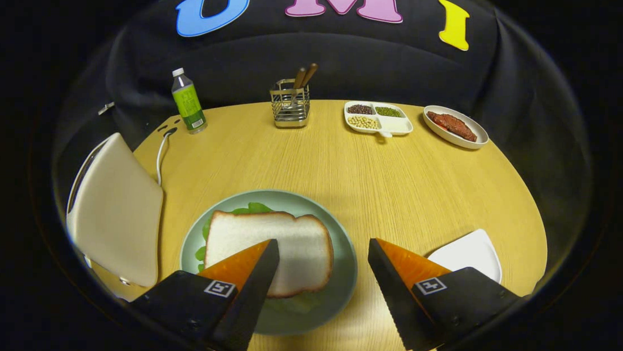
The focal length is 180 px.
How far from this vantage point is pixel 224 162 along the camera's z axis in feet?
1.032

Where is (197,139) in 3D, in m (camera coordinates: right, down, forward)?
(-0.277, -0.096, 0.378)

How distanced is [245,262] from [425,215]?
23.7cm

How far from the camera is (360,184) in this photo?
273mm

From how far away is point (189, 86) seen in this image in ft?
1.089

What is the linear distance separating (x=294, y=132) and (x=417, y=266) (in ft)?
1.155

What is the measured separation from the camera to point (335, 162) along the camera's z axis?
1.013 feet

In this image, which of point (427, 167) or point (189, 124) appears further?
point (189, 124)

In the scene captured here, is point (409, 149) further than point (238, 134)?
No

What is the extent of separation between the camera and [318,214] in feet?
0.674

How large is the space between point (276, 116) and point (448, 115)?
0.447 metres

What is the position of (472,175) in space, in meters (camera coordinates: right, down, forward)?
(0.318, 0.001, 0.264)

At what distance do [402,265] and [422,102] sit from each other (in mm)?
670

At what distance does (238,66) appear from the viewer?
45.7 centimetres

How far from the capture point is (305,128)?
387 mm

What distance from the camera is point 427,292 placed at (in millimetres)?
57

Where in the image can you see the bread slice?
[297, 251]

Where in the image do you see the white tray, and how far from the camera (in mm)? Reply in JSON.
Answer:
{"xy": [469, 255], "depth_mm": 151}

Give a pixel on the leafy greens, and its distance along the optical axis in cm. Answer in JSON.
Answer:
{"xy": [253, 208], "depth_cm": 21.0}

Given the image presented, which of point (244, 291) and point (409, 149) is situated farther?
point (409, 149)
